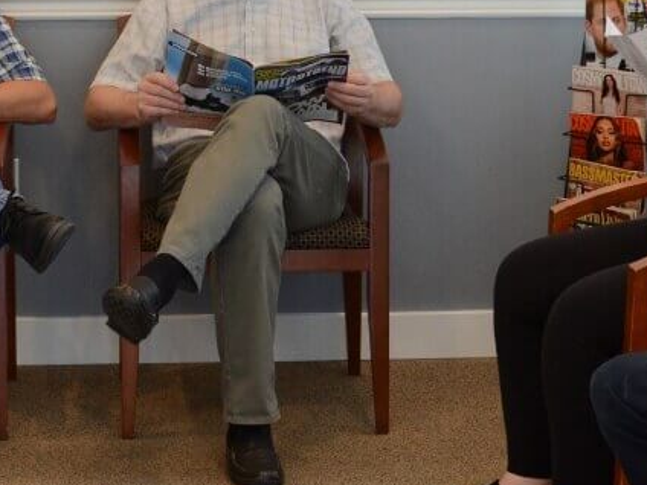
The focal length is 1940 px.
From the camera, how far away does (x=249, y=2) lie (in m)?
4.31

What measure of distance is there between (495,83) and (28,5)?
114cm

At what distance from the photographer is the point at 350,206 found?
432 cm

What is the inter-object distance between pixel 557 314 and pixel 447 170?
5.58 feet

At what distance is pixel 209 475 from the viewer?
3904 mm

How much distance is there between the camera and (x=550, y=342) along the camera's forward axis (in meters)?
3.12

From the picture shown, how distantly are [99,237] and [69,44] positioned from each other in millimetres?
473

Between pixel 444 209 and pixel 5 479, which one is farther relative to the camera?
pixel 444 209

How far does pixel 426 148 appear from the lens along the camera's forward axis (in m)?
4.78

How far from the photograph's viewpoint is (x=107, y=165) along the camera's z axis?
471 centimetres

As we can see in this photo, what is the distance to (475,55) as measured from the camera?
4719 mm

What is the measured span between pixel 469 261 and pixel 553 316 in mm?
1716

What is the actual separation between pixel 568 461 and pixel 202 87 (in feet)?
4.15

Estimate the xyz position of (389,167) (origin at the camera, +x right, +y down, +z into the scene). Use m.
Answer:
(0.15, -0.17, 4.37)

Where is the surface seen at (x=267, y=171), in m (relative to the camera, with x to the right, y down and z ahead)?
(-0.11, -0.14, 3.91)

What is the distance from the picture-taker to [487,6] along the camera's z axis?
4671mm

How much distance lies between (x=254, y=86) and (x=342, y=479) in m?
0.82

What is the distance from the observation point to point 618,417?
8.80 feet

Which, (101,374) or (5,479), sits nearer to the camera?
(5,479)

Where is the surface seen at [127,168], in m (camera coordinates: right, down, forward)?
(-0.40, -0.15, 4.01)
